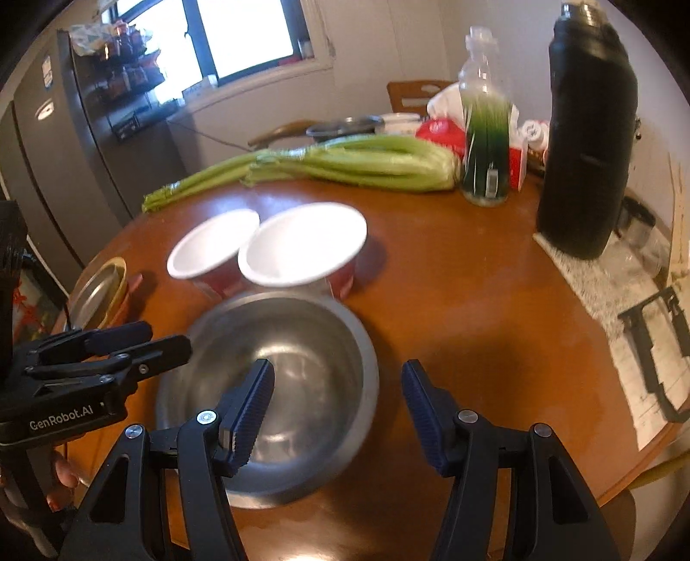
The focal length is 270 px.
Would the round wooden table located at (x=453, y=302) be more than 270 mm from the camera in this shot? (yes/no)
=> no
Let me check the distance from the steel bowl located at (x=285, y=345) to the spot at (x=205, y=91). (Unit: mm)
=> about 1490 mm
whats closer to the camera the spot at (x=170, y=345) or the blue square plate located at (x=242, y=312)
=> I don't see any blue square plate in this image.
